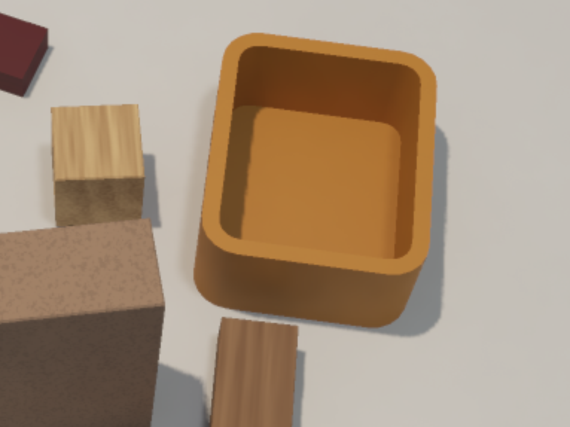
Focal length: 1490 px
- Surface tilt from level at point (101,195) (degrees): 90°
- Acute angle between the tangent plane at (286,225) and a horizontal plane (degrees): 0°
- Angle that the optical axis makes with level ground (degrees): 57°
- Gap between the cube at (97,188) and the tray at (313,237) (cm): 2.8 centimetres
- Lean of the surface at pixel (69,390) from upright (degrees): 0°
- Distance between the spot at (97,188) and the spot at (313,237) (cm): 10.7 centimetres
